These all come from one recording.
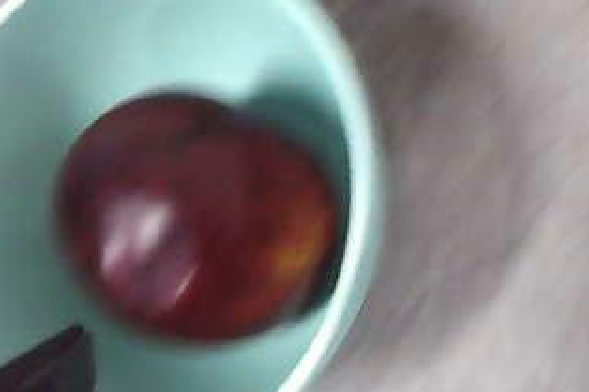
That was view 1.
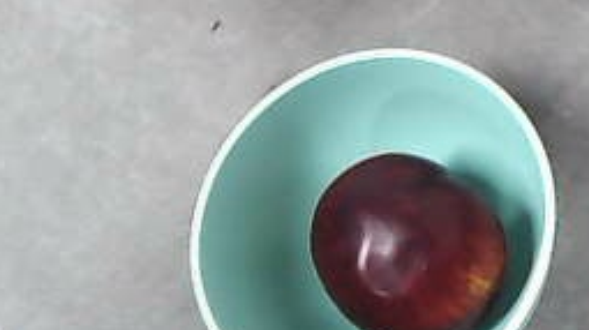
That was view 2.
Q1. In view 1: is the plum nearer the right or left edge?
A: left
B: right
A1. A

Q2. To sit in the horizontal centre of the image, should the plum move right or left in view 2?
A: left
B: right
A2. A

